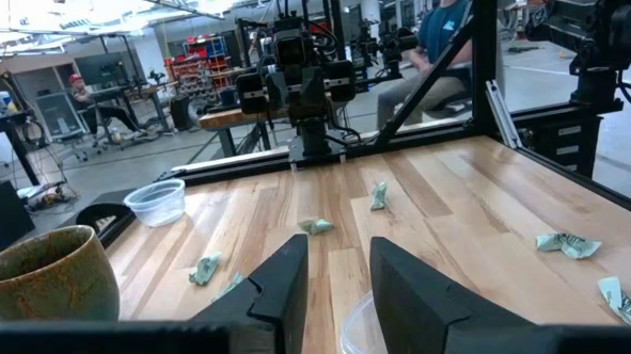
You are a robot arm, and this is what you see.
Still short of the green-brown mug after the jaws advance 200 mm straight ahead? no
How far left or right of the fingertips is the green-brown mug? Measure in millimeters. left 237 mm
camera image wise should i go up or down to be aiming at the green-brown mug down
